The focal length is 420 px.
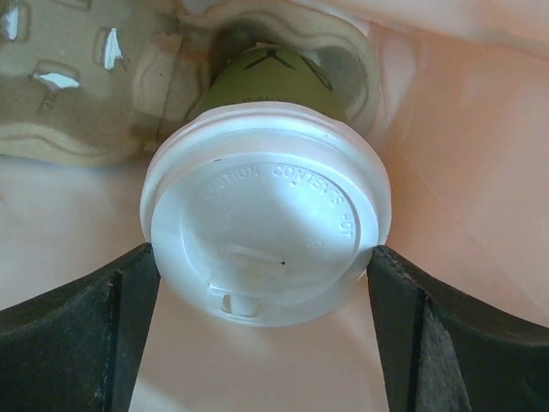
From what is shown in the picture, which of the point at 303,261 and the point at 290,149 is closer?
the point at 290,149

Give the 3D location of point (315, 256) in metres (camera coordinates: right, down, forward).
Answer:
(0.013, 0.016, 0.133)

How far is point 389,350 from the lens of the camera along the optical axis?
118 millimetres

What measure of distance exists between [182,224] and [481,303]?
83mm

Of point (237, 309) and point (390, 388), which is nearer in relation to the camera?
point (390, 388)

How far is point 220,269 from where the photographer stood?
0.446 ft

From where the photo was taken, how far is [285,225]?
126mm

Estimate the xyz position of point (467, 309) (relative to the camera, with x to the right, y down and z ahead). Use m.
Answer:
(0.040, 0.021, 0.085)

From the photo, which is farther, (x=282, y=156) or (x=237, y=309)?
(x=237, y=309)

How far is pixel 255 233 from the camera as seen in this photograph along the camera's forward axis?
0.129 metres

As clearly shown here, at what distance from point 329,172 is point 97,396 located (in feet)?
0.259

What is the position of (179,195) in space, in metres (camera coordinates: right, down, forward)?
(-0.027, -0.003, 0.121)

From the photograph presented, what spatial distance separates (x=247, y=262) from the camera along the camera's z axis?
5.31 inches

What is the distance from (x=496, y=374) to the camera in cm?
6.1

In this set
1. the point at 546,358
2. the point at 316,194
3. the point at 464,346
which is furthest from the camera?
the point at 316,194

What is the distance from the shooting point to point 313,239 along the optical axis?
12.9 cm

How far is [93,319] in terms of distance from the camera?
0.314ft

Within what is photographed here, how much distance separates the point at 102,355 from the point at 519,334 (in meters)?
0.089

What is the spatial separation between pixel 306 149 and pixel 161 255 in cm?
5.7

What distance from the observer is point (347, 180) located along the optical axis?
0.116 meters

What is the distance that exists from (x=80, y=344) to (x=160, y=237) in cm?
4.5

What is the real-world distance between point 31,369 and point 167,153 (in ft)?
0.218

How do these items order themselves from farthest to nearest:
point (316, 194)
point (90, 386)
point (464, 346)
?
point (316, 194)
point (90, 386)
point (464, 346)
